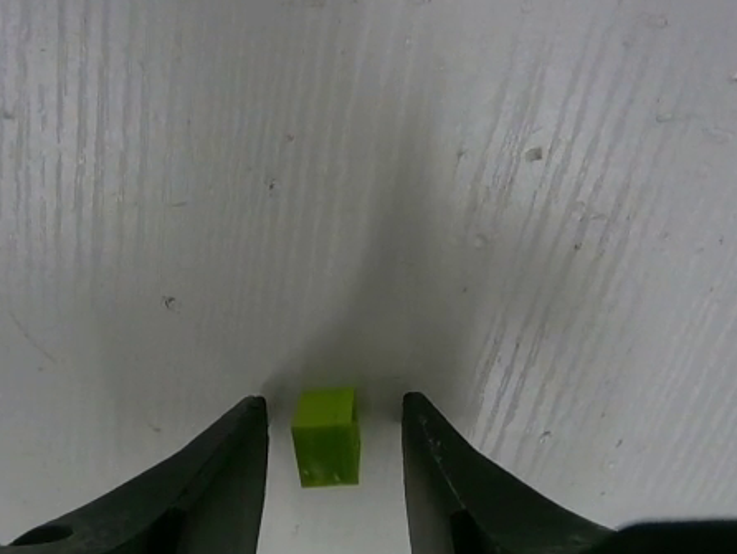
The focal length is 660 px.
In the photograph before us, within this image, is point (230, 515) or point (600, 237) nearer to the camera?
point (230, 515)

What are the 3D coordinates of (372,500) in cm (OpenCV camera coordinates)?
(0.1, 5.5, 15.8)

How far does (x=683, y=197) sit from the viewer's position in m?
0.133

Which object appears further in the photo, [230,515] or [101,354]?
[101,354]

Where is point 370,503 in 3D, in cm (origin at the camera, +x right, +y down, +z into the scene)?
(0.1, 5.6, 15.8)

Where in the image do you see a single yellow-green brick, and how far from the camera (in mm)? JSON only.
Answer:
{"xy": [326, 440], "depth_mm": 135}

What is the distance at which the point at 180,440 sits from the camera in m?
0.153

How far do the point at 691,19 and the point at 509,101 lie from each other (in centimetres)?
3.5

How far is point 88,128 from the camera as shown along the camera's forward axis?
130 mm

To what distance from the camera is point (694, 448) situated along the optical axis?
152mm

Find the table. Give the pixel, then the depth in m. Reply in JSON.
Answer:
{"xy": [600, 171], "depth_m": 0.132}

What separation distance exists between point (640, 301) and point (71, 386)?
12.9cm

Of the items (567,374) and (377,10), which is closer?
(377,10)

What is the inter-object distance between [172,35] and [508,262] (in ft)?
0.261

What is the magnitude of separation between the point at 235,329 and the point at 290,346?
1.3cm

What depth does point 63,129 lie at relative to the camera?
131 millimetres

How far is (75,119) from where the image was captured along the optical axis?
0.426ft

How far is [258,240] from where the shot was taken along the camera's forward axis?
13.7 centimetres

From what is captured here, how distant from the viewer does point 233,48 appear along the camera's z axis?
4.94 inches
